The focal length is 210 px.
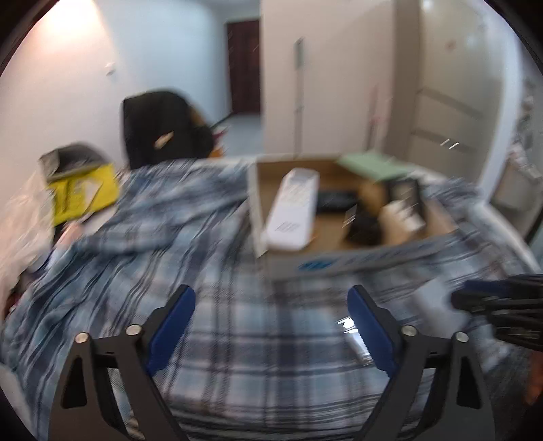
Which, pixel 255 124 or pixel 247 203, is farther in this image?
pixel 255 124

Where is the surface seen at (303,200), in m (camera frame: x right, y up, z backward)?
(0.035, 0.031, -0.226)

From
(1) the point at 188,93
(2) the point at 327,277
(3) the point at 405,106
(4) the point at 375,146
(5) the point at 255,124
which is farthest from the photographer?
(5) the point at 255,124

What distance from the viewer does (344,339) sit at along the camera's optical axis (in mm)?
147

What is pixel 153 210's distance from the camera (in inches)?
10.20

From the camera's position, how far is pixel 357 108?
1.227 metres

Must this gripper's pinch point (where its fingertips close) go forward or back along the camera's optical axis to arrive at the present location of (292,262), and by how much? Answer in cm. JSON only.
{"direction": "forward", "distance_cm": 4.2}

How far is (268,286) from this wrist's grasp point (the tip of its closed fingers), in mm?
62

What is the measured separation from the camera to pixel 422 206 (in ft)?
0.776

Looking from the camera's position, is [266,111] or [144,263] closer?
[144,263]

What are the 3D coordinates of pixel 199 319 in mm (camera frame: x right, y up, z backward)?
(-60, -76, -157)

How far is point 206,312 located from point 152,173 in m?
0.314

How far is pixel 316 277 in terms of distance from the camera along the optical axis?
19.1 cm

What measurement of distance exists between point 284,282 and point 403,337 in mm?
136

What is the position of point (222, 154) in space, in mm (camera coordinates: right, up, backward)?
(-542, 834, -2175)

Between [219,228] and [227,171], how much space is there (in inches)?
5.61

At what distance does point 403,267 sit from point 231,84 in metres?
4.376

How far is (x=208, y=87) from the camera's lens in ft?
8.865

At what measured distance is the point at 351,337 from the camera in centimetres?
14.8

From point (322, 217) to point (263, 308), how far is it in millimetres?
138

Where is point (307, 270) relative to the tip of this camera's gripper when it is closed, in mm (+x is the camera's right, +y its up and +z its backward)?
(33, -2, -51)

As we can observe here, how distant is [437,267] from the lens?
19.4 centimetres

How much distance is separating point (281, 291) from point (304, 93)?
148.0cm

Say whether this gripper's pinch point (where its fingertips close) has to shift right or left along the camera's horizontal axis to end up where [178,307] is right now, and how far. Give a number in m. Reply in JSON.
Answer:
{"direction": "left", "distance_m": 0.042}

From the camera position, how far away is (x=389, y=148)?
1.243 m

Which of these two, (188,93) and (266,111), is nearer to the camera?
(266,111)

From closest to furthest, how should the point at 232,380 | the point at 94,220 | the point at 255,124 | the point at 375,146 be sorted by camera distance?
1. the point at 232,380
2. the point at 94,220
3. the point at 375,146
4. the point at 255,124
